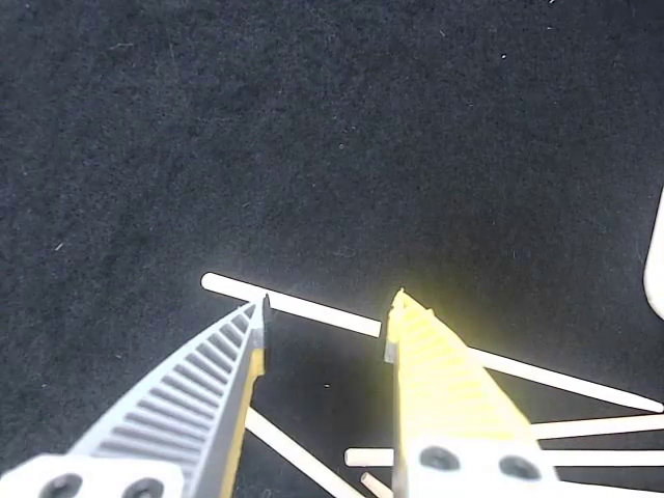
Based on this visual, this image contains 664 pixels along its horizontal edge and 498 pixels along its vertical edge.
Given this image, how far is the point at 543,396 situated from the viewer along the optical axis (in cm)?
18.5

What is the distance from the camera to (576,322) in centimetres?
19.3

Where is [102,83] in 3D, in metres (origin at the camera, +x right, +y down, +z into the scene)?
(-0.075, -0.055, 0.164)

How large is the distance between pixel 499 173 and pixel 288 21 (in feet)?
0.34

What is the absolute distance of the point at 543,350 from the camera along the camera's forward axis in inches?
7.39

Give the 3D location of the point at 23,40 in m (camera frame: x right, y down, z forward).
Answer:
(-0.101, -0.068, 0.160)

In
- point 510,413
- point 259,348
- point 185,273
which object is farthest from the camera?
point 185,273

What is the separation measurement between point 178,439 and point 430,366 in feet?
0.17

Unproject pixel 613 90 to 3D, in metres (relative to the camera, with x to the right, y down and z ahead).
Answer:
(0.130, -0.068, 0.210)

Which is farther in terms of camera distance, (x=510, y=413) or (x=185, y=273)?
(x=185, y=273)

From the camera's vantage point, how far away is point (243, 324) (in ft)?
0.41

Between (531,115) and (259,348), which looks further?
(531,115)

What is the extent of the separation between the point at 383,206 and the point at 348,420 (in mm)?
80

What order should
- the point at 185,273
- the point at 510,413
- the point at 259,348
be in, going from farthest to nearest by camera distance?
the point at 185,273 → the point at 259,348 → the point at 510,413

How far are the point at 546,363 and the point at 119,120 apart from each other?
18.4 cm

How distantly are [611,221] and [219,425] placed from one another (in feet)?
0.61

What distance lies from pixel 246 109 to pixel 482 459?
139mm

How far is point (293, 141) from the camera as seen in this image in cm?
17.6

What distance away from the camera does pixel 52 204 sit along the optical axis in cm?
15.6

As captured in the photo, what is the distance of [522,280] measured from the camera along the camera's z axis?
19.0 centimetres

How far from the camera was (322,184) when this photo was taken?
0.18 metres

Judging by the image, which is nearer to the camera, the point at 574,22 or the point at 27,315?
the point at 27,315

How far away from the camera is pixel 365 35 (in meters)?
0.19
